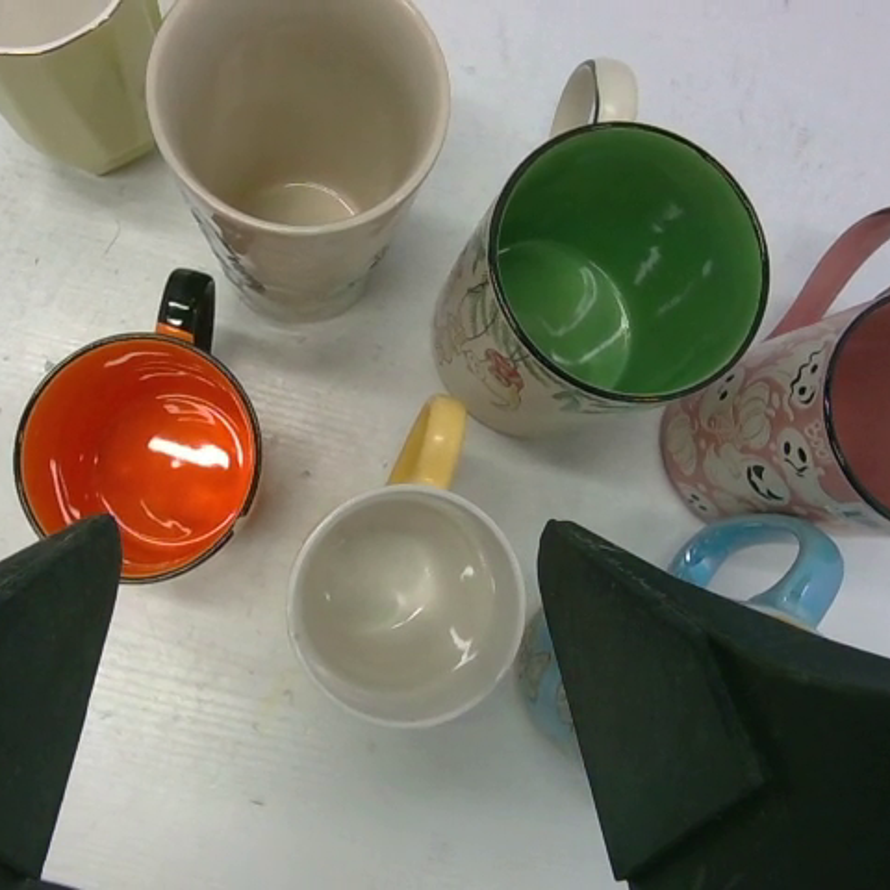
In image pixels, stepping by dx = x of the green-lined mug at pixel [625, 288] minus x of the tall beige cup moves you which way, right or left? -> right
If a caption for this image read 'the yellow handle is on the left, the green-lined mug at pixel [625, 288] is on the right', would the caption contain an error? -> no
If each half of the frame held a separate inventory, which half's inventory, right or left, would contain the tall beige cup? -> left
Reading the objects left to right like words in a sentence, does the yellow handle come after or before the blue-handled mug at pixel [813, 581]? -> before
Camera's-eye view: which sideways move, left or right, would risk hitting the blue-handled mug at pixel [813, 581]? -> right
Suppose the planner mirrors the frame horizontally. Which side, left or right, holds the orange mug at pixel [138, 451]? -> right
